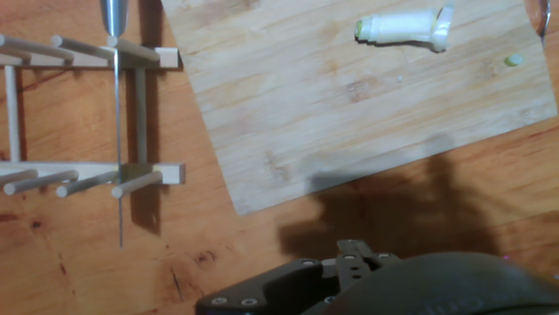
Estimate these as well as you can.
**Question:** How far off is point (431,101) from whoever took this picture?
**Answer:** 38.6 centimetres

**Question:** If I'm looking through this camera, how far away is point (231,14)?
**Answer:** 38.0 centimetres

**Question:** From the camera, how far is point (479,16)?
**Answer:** 37.5 centimetres

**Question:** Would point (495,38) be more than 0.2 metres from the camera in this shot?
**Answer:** yes

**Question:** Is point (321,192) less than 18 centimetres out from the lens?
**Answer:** no

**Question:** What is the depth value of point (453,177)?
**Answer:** 41.1 centimetres

